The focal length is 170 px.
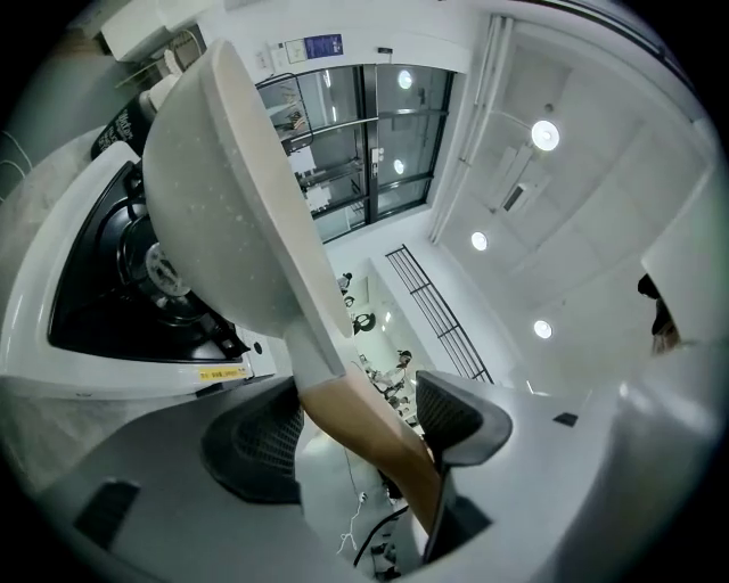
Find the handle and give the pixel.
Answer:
(367, 430)

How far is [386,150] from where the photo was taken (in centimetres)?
276.4

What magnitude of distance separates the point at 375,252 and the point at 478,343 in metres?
3.927

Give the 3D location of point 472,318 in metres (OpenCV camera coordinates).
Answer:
(3.150, 0.768, 4.393)

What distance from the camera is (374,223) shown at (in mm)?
4182

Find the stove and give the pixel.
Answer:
(91, 286)

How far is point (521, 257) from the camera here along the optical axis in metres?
3.314

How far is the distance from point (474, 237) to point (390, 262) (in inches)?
95.77

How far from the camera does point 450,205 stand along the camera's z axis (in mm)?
3960

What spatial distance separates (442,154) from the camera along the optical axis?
306.6 centimetres

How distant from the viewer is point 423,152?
3.065 metres

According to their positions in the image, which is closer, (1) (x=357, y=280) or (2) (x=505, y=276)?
(2) (x=505, y=276)

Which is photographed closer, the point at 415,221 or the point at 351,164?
the point at 351,164

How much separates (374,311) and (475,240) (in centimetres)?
441.6

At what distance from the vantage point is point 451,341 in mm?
4166

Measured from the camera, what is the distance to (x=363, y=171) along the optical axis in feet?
9.544

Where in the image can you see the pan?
(223, 204)

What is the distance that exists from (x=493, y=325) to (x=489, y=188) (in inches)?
148.05

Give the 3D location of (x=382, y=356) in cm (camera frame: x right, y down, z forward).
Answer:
(79.1, 256.8, 644.3)
